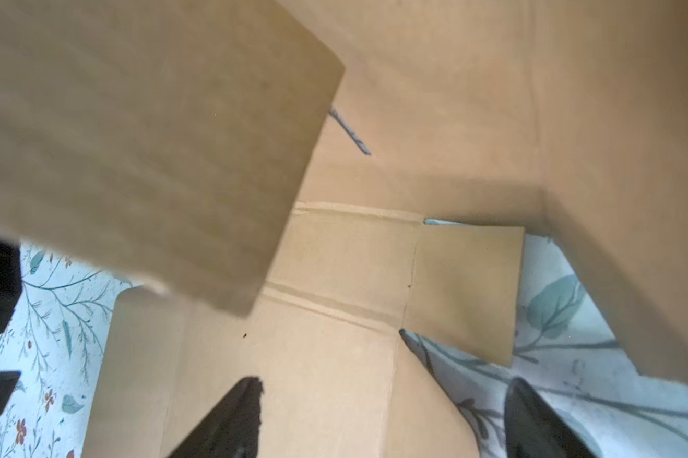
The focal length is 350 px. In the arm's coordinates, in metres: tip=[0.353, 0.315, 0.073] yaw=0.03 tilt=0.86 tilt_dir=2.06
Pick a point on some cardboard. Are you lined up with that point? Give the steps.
Cardboard: pixel (367, 442)
Going straight down, the gripper lands at: (446, 363)
Offset right in the image ≈ -0.038 m
Offset up in the image ≈ -0.033 m
Image right, in the arm's axes = (cos(yaw), sin(yaw)) = (cos(0.03), sin(0.03)) = (1.000, 0.030)
Image up, in the arm's axes = (-sin(yaw), cos(yaw)) = (-0.030, 1.000)
Move = offset right × image right + offset up × image up = -0.038 × (1.000, 0.030) + (-0.033) × (-0.030, 1.000) = (-0.037, -0.034) m
Target = tip + move = (0.353, 0.315) + (-0.037, -0.034) = (0.316, 0.281) m
Distance to move = √((-0.037)² + (-0.034)²) = 0.050 m
Lined up (within 0.02 m)? 0.050 ≥ 0.02, so no
